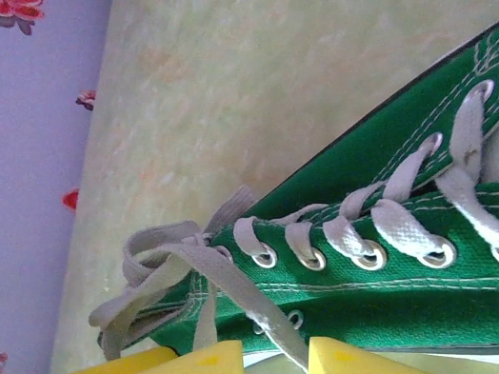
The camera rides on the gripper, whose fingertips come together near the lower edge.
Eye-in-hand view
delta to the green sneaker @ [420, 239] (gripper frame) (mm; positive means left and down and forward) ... -34, -30, 8
